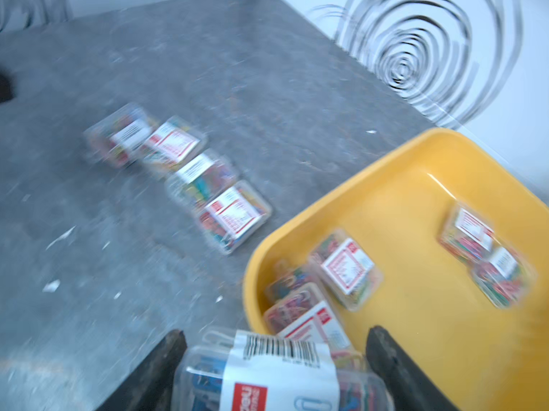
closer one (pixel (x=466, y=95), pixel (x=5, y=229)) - Pixel (x=5, y=229)
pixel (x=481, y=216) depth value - 32.5 centimetres
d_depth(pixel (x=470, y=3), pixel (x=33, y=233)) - 13.5 centimetres
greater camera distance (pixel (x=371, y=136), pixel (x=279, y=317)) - Pixel (x=371, y=136)
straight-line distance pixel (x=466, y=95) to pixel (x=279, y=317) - 48.5 centimetres
